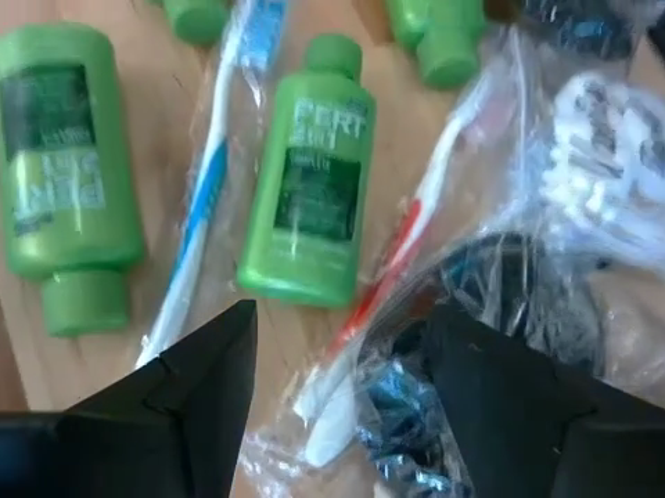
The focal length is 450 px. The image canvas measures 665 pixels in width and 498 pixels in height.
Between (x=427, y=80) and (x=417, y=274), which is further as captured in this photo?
(x=427, y=80)

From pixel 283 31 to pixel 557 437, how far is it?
0.18m

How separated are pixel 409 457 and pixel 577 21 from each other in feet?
0.65

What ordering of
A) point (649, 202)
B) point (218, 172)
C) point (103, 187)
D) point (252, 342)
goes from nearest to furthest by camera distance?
point (252, 342), point (103, 187), point (218, 172), point (649, 202)

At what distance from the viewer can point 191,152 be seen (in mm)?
166

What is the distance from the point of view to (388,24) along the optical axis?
8.20 inches

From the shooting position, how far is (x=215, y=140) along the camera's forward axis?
0.527 feet

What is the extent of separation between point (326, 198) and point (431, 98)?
0.291ft

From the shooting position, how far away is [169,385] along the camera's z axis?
6.3 centimetres

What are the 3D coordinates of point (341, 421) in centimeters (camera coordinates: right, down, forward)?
(0.3, 5.7, 14.7)

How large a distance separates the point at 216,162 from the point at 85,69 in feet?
0.16

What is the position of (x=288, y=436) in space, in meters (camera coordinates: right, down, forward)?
(-0.015, 0.062, 0.148)

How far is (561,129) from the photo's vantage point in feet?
0.58

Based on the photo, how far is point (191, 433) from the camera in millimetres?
59

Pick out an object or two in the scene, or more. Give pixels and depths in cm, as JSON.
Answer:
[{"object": "blue toothbrush packet", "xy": [205, 208], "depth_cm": 15.4}, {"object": "bagged toothbrush", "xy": [378, 298], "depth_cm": 16.6}]

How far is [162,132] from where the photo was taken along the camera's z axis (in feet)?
0.54

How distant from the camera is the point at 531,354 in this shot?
7.8 cm

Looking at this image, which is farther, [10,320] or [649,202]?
[649,202]
